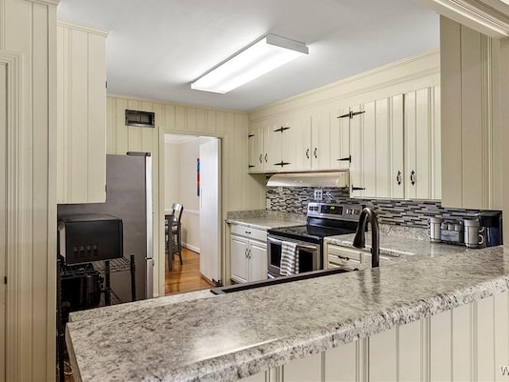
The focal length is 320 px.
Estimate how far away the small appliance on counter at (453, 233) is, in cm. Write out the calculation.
Endpoints: (454, 219), (454, 244)
Actual span ≈ 19.5 cm
Span in pixels = 244 - 219 = 25 px
Depth = focal length * actual span / span in pixels = 320 * 19.5 / 25 = 249.6 cm
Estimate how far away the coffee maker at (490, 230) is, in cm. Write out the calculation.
Endpoints: (489, 210), (491, 246)
Actual span ≈ 25.4 cm
Span in pixels = sqrt((491 - 489)^2 + (246 - 210)^2) = 36 px
Depth = focal length * actual span / span in pixels = 320 * 25.4 / 36 = 225.8 cm
